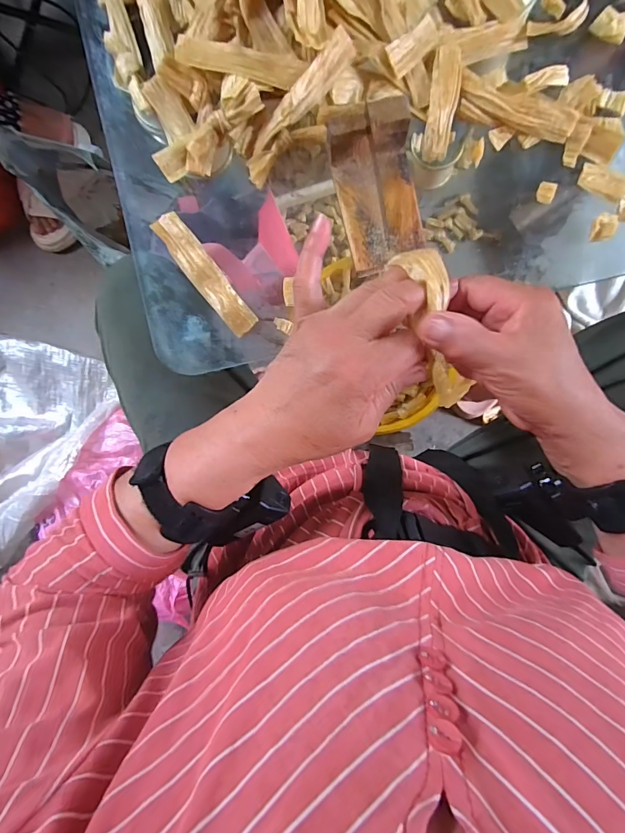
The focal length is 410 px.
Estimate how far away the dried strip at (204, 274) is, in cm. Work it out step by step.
Edge pixels: (160, 217), (248, 332)
Actual size ≈ 13.0 cm
Apparent size = √((248 - 160)² + (332 - 217)²) = 145 px
Distance from the camera = focal length × actual size / apparent size = 410 × 13.0 / 145 = 36.8 cm
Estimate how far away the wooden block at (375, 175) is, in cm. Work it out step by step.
Edge pixels: (358, 104), (379, 271)
Actual size ≈ 13.3 cm
Apparent size = √((379 - 358)² + (271 - 104)²) = 168 px
Distance from the camera = focal length × actual size / apparent size = 410 × 13.3 / 168 = 32.5 cm
